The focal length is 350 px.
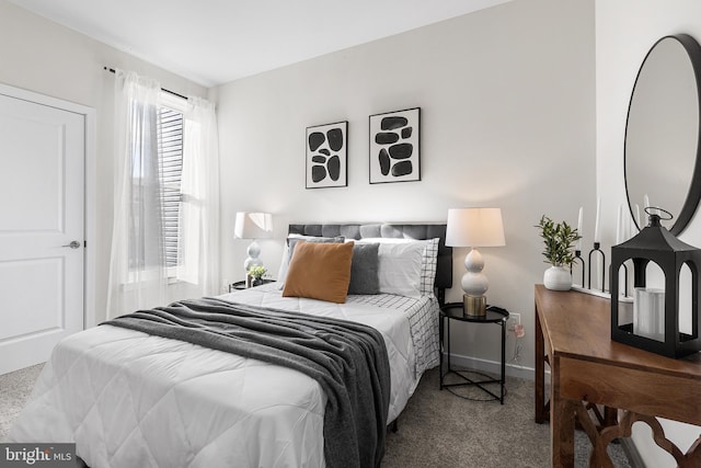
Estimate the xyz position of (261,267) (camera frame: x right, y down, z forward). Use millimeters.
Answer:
(-857, 326, 3395)

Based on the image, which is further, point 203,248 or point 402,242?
point 203,248

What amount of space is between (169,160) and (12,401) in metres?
2.43

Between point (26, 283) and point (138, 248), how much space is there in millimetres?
842

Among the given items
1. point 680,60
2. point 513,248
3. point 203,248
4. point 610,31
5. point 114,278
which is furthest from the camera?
point 203,248

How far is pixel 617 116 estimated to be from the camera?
77.3 inches

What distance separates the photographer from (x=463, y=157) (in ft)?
9.27

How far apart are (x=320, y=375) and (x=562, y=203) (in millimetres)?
2156

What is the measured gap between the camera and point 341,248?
2502 mm

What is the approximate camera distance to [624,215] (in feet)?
5.66

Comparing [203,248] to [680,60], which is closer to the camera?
[680,60]

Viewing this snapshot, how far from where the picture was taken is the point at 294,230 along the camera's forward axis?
3.54m

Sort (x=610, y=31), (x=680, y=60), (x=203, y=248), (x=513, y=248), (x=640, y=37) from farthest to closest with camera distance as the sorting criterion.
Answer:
(x=203, y=248)
(x=513, y=248)
(x=610, y=31)
(x=640, y=37)
(x=680, y=60)

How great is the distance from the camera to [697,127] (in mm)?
1137

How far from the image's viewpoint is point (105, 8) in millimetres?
2754

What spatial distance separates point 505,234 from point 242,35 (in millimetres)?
2813

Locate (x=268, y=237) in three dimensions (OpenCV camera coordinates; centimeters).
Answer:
(-83, 3, 358)

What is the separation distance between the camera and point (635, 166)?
1.59 metres

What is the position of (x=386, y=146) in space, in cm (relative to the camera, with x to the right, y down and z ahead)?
(31, -77, 312)

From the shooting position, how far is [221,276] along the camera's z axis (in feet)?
13.9

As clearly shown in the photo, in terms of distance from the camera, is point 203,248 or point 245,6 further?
point 203,248

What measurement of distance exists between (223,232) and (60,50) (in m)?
2.17

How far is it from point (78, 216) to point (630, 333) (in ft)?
12.6
